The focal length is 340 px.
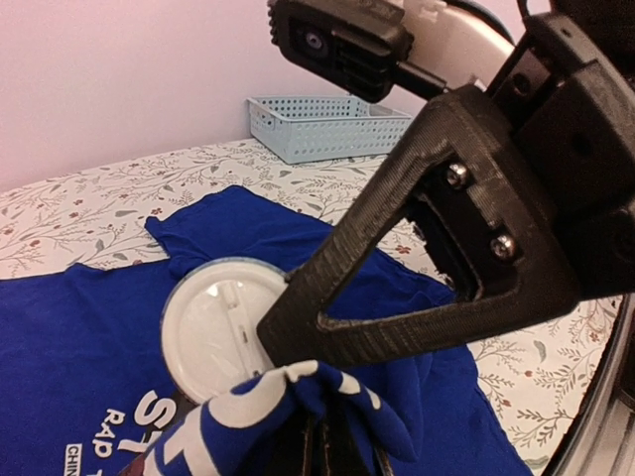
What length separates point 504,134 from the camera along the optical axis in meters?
0.075

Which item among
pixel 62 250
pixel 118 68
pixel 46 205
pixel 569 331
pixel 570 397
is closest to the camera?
pixel 570 397

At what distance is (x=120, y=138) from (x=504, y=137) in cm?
65.2

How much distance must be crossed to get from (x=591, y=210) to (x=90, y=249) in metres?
0.421

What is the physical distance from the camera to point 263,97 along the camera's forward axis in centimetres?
68.3

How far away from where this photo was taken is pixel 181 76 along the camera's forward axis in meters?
0.566

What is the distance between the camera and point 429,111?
7.8 cm

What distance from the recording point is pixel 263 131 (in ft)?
2.067

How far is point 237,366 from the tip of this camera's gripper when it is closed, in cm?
3.0

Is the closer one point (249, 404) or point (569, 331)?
point (249, 404)

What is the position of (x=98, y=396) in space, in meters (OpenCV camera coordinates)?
(-0.153, 0.116, 0.188)

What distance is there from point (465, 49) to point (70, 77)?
2.050ft

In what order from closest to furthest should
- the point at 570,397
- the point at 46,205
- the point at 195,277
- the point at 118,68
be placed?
the point at 195,277 < the point at 570,397 < the point at 46,205 < the point at 118,68

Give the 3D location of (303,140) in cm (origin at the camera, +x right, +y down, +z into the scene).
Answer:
(-1.9, -15.7, 55.7)

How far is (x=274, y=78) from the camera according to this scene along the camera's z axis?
68.4cm

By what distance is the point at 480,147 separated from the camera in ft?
0.242

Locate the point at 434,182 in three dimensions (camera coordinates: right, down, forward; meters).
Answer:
(0.032, -0.013, 0.085)

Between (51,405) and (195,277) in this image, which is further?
(51,405)

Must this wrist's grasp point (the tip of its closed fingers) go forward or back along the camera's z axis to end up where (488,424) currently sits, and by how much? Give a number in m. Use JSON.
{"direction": "forward", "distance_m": 0.094}

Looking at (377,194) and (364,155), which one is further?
(364,155)

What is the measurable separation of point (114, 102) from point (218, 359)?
2.015ft

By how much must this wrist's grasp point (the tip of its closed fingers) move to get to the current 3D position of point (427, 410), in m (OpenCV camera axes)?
(0.078, 0.071, 0.111)

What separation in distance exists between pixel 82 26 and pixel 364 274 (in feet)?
1.972

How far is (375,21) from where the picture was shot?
0.095 m

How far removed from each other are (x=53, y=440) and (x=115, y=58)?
584 millimetres

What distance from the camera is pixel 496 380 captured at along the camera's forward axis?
0.764 ft

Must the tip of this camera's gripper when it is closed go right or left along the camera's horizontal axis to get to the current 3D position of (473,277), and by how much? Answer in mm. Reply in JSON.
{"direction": "right", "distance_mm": 46}
